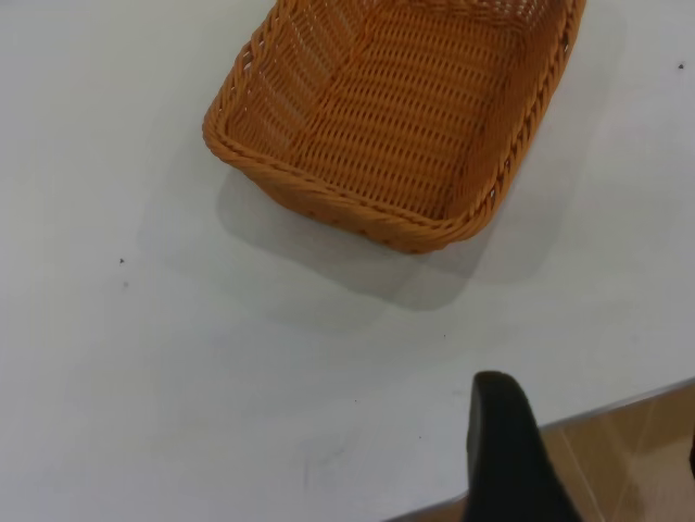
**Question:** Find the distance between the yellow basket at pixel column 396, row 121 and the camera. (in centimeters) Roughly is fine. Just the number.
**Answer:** 54

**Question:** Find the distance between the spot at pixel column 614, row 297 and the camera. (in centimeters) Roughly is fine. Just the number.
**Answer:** 48

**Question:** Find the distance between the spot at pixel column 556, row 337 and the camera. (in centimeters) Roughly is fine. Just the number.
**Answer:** 46

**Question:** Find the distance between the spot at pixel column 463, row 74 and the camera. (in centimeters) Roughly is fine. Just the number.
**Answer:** 56

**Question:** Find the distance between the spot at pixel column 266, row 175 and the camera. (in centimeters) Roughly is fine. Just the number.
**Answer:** 42

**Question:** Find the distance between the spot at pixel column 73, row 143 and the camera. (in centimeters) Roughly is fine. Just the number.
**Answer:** 56

